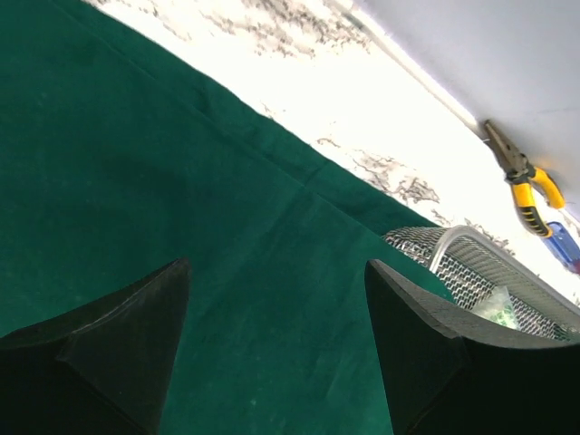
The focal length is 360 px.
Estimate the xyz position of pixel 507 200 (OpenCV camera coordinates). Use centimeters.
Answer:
(21.6, -2.1, 35.5)

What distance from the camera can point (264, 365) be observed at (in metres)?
0.220

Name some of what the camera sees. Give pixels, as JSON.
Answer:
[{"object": "wire-mesh tray", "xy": [471, 258]}, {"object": "clear packet", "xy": [497, 306]}]

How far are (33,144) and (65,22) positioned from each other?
2.30 inches

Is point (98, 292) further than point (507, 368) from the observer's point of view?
Yes

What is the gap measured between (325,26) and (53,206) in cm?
19.4

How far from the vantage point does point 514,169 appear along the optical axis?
33.9 centimetres

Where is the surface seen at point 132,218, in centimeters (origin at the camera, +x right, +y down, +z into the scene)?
(-8.7, -0.2, 19.1)

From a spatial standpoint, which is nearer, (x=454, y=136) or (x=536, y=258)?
(x=454, y=136)

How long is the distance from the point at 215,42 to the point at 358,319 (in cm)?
18.6

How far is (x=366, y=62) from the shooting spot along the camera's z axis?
251 millimetres

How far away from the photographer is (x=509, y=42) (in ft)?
0.720

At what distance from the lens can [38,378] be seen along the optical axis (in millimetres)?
61

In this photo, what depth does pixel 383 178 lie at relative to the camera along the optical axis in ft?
0.904

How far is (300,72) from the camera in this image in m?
0.228

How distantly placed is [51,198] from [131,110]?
5.9 centimetres

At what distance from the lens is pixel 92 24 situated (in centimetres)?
16.9

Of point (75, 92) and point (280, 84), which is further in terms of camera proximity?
point (280, 84)
